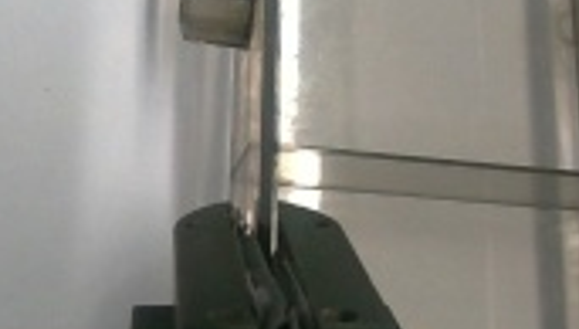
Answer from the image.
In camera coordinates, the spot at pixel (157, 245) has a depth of 5 inches.
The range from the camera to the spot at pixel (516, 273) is 5 inches.
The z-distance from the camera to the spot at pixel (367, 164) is 5 inches.
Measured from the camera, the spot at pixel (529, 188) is 5 inches away.
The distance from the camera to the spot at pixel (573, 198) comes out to 6 inches.
